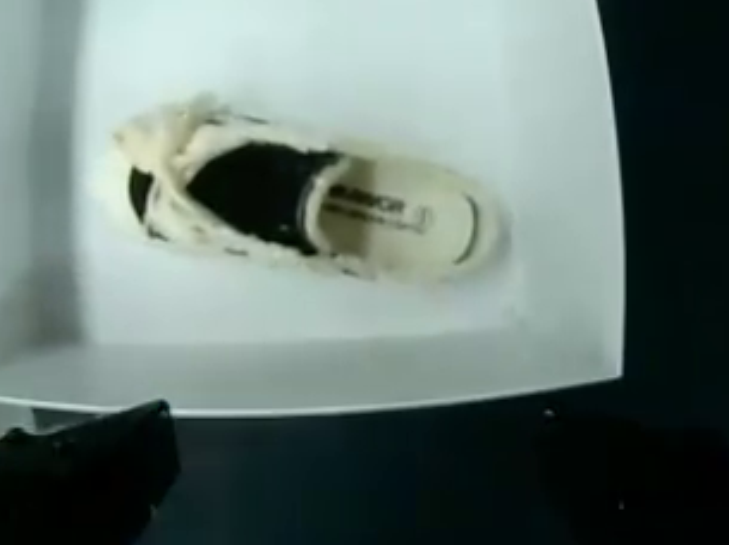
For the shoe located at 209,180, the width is 7.3 cm.
